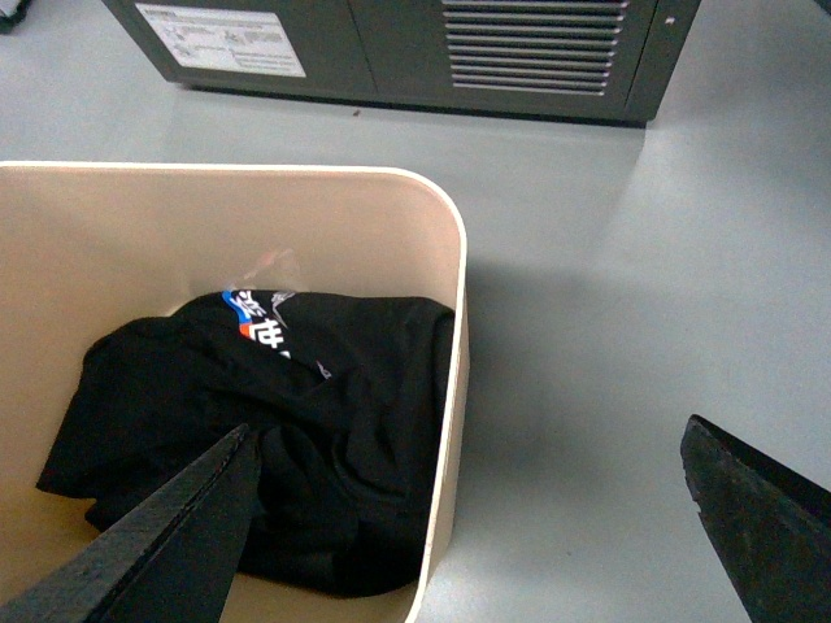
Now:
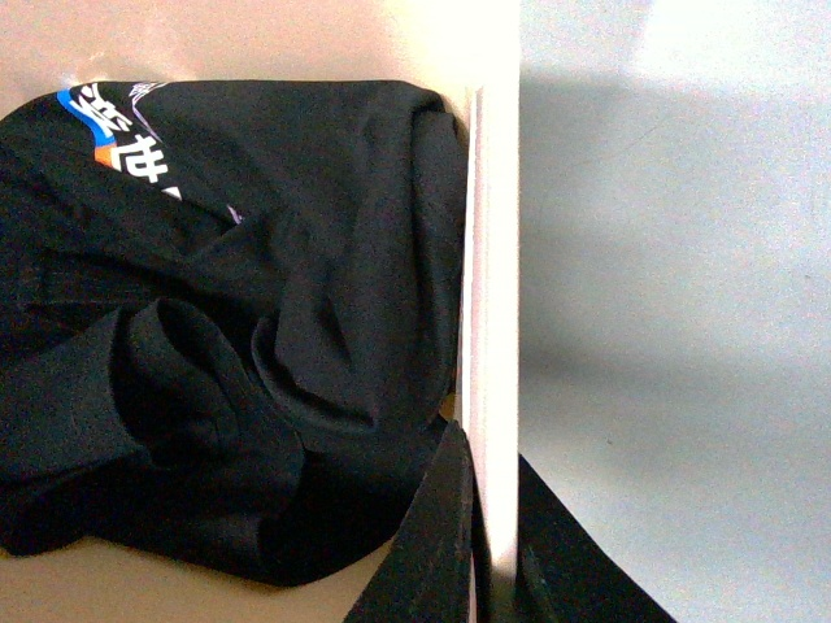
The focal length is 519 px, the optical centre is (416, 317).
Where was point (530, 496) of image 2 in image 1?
on the gripper
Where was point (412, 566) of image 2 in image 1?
on the gripper
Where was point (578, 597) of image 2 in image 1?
on the gripper
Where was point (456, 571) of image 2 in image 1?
on the gripper
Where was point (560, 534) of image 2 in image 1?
on the gripper
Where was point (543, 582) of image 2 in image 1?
on the gripper
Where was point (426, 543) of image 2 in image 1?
on the gripper
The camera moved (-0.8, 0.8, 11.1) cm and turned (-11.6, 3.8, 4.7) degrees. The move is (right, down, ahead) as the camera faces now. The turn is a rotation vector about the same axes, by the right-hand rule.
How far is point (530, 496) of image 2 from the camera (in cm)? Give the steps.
Same point in image 1: it moves with the camera, so can't triangulate
Depth ≈ 7.4 cm
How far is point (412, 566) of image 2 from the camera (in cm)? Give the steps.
Same point in image 1: it moves with the camera, so can't triangulate
Depth ≈ 6.4 cm
